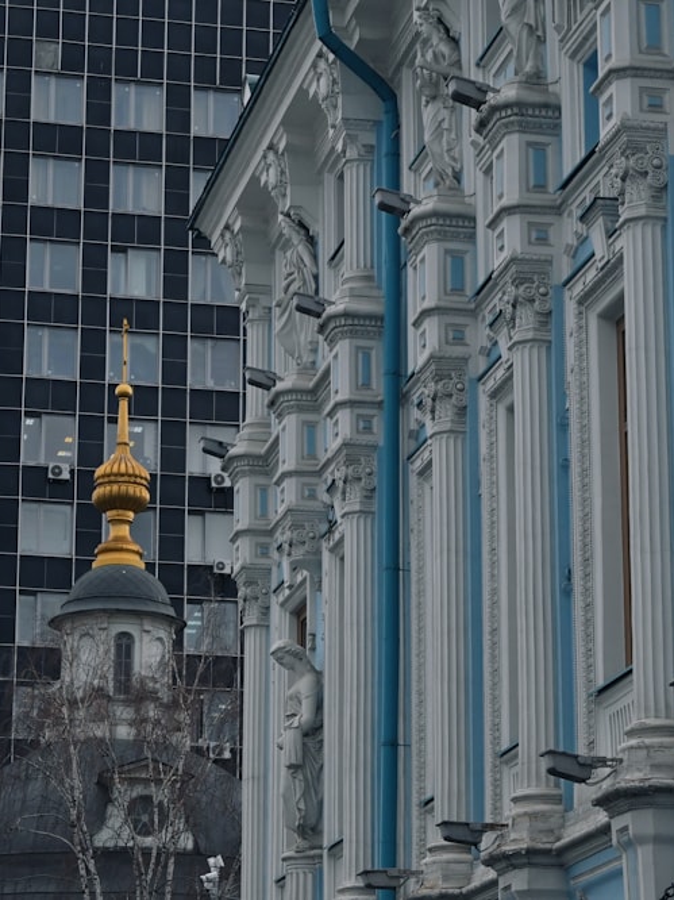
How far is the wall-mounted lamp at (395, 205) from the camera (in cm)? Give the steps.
Edges: (372, 195), (411, 209)
Real size ≈ 35.3 cm
Size in the image = √((411 - 372)² + (209 - 195)²) = 41 px
Focal length ≈ 2790 px
Distance from the camera = focal length × real size / size in the image = 2790 × 35.3 / 41 = 2402.1 cm
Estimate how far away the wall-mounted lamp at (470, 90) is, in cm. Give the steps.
Edges: (447, 84), (488, 99)
Real size ≈ 33.7 cm
Size in the image = √((488 - 447)² + (99 - 84)²) = 44 px
Distance from the camera = focal length × real size / size in the image = 2790 × 33.7 / 44 = 2136.9 cm
